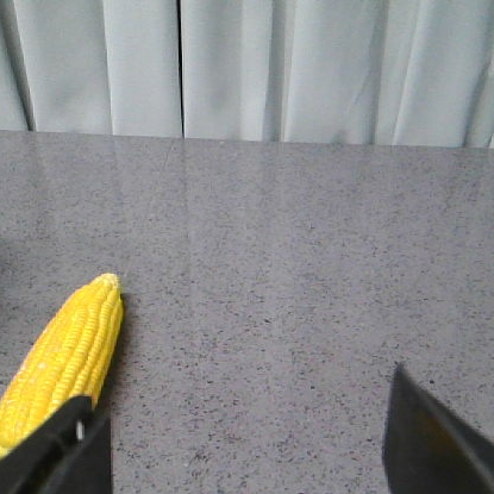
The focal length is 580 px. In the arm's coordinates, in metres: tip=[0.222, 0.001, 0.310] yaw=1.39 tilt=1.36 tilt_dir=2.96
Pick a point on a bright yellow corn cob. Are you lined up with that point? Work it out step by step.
Bright yellow corn cob: pixel (66, 366)
Going straight down, the gripper lands: below the image
Gap right in the image ≈ -0.108 m
Gap up in the image ≈ 0.184 m
Image right, in the arm's axes = (cos(yaw), sin(yaw)) = (cos(1.39), sin(1.39)) = (0.180, 0.984)
Image up, in the arm's axes = (-sin(yaw), cos(yaw)) = (-0.984, 0.180)
Move = gap right × image right + gap up × image up = -0.108 × (0.180, 0.984) + 0.184 × (-0.984, 0.180) = (-0.200, -0.073) m
Target = tip + move = (0.222, 0.001) + (-0.200, -0.073) = (0.022, -0.072) m
Length of the move = √((-0.200)² + (-0.073)²) = 0.213 m
Lined up (within 0.02 m)? 0.213 ≥ 0.02, so no
